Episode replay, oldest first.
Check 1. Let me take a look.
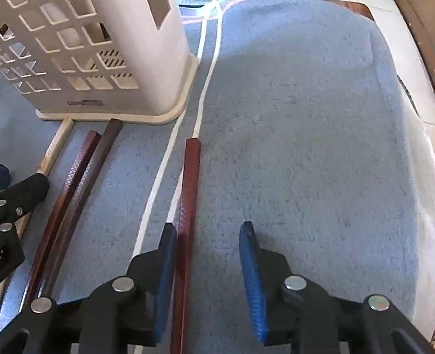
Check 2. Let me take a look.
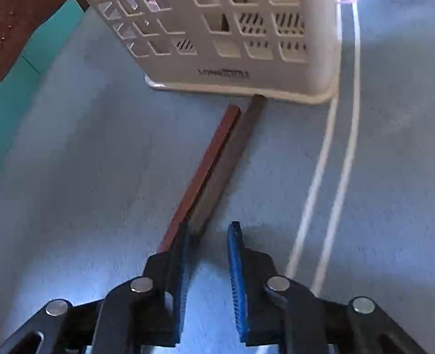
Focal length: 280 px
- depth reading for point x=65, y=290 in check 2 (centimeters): 13.8
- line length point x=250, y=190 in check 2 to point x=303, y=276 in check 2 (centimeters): 4.8
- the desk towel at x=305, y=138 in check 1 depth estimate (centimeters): 14.6
